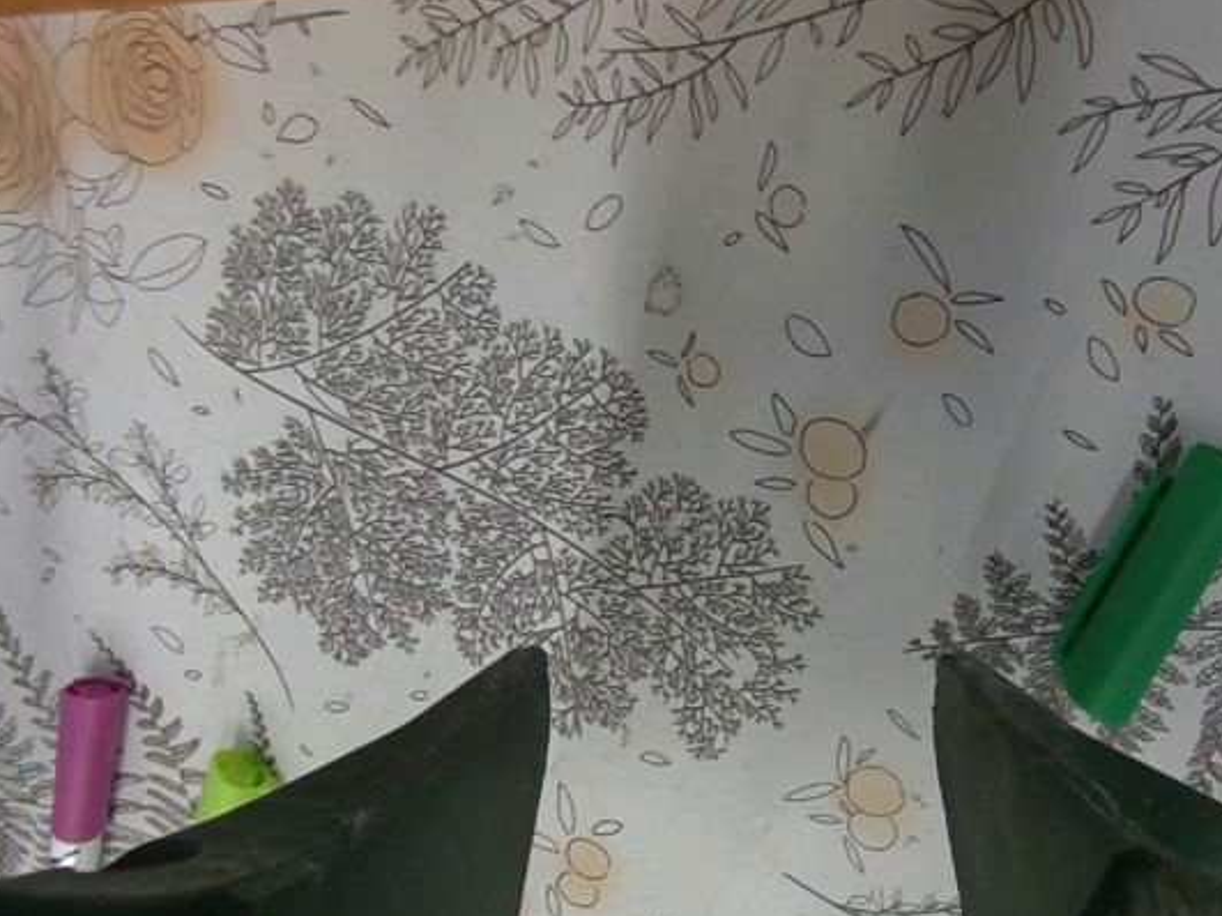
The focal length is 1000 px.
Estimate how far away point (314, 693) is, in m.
0.21
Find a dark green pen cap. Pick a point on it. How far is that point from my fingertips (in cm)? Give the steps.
Where the fingertips would meet: pixel (739, 669), depth ≈ 14.9 cm
Dark green pen cap: pixel (1147, 585), depth ≈ 14.1 cm
Forward = object depth - fingertip depth = 14.1 - 14.9 = -0.8 cm
Right of the fingertips ≈ 5.8 cm
Down from the fingertips ≈ -1.3 cm
Total distance = √(forward² + right² + down²) = √((-0.8)² + 5.8² + (-1.3)²) = 6.0 cm
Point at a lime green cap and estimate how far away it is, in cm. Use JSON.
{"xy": [231, 772], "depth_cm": 20.9}
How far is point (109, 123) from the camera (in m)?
0.18
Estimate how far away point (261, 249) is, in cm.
18.1
